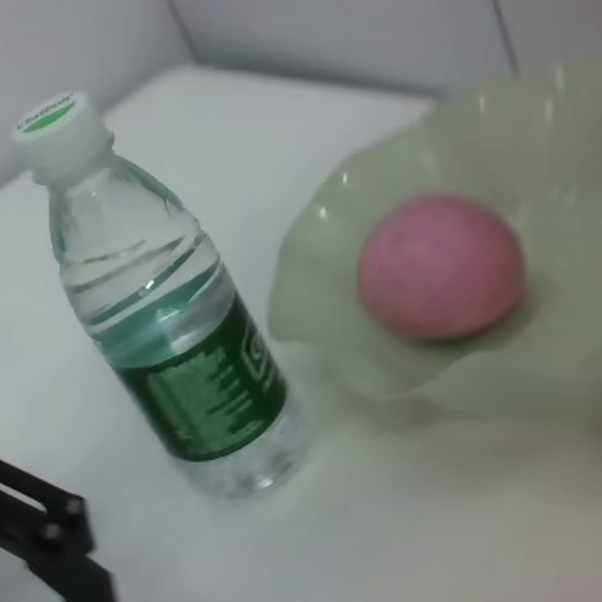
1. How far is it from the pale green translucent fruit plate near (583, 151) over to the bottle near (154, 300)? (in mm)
220 mm or so.
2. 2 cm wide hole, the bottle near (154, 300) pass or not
no
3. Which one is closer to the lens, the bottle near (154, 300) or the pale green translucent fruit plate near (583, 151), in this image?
the bottle
